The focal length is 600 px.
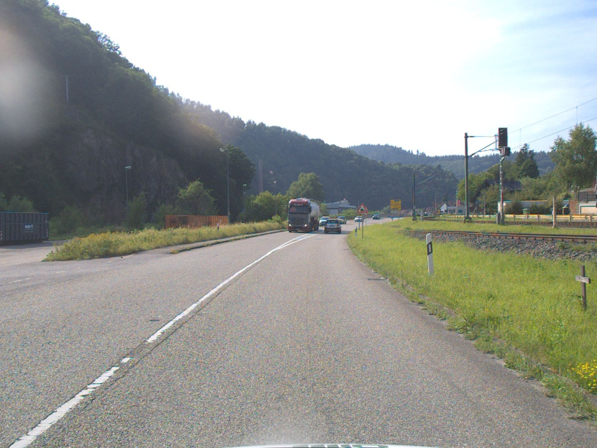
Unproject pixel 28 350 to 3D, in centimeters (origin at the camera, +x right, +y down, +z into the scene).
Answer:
(-319, 143, 718)

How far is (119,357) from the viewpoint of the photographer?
6791 millimetres

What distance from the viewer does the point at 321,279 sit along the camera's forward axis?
16270 mm

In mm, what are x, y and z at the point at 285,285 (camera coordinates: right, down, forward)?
(-308, 1416, 14573)

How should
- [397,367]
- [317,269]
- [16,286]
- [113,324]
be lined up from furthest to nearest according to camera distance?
[317,269] → [16,286] → [113,324] → [397,367]

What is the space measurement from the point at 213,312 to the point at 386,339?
11.2 ft

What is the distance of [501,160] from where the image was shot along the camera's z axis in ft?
139

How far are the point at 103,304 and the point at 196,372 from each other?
17.8ft

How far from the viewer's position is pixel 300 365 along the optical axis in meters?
6.53

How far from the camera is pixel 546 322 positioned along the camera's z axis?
23.3 ft

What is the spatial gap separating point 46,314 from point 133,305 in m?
1.56

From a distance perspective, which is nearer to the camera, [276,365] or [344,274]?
[276,365]

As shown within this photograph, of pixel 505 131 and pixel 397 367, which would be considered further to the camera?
pixel 505 131

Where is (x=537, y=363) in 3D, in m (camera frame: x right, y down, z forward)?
(2.41, 1.34, 6.04)

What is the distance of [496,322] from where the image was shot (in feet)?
26.8

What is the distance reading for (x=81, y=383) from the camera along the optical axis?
5.67 metres

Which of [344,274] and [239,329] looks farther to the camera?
[344,274]

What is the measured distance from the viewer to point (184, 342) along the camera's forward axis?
779cm

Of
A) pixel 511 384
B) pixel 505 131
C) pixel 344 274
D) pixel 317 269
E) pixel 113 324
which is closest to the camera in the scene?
pixel 511 384

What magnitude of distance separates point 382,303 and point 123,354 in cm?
572

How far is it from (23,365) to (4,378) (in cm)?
57

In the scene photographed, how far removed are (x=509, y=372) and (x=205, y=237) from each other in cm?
3658

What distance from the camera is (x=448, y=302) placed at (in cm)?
1041
